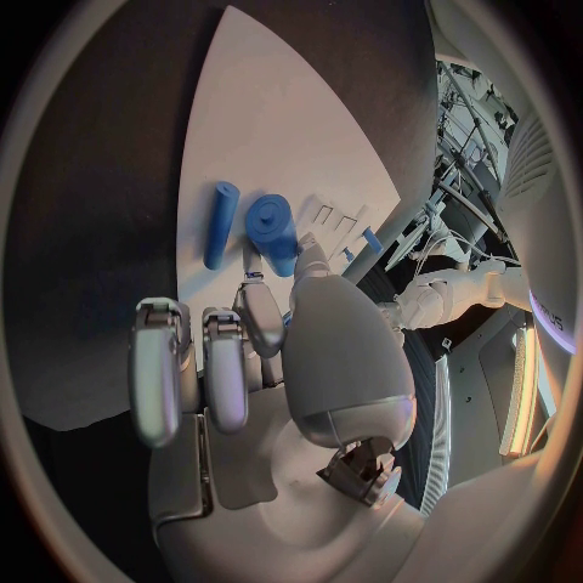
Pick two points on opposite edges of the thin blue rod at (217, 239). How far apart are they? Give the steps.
Real span: about 4.9 cm
Edges: (211, 270), (229, 183)
Span in pixels = sqrt((229 - 211)^2 + (270 - 183)^2) = 89 px
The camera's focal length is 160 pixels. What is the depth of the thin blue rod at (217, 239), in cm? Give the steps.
Distance from the camera = focal length * real span / span in pixels = 160 * 4.9 / 89 = 8.8 cm
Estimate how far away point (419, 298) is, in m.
0.332
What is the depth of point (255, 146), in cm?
8.0
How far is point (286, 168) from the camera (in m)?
0.103
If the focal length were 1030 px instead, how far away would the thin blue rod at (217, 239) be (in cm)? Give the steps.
Distance from the camera = focal length * real span / span in pixels = 1030 * 4.9 / 89 = 56.7 cm
